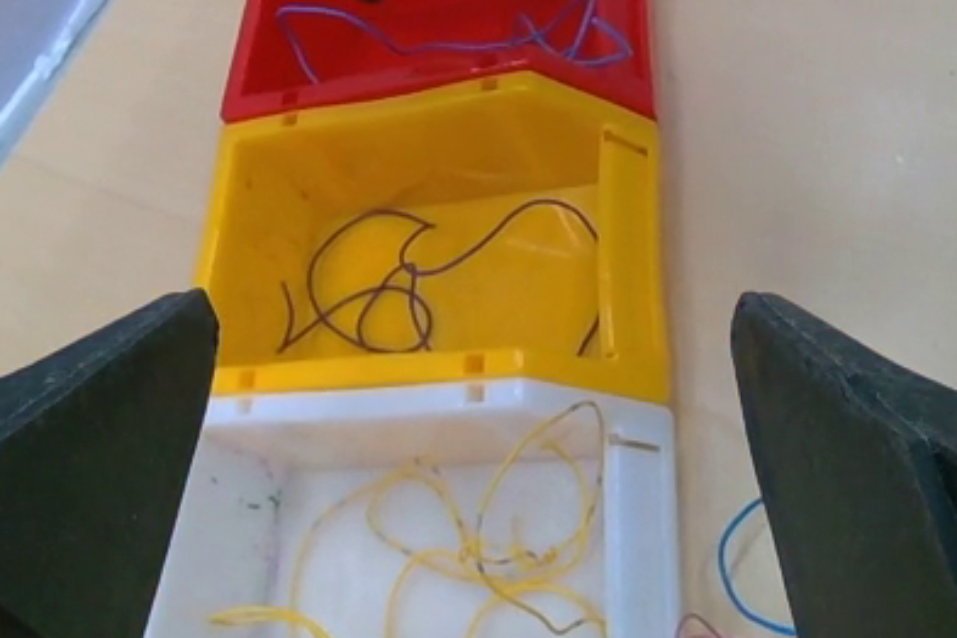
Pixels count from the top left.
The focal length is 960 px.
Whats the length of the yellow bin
At its longest, the yellow bin measures roughly 17.9 centimeters.
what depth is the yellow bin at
The image puts the yellow bin at a depth of 43.2 centimeters.
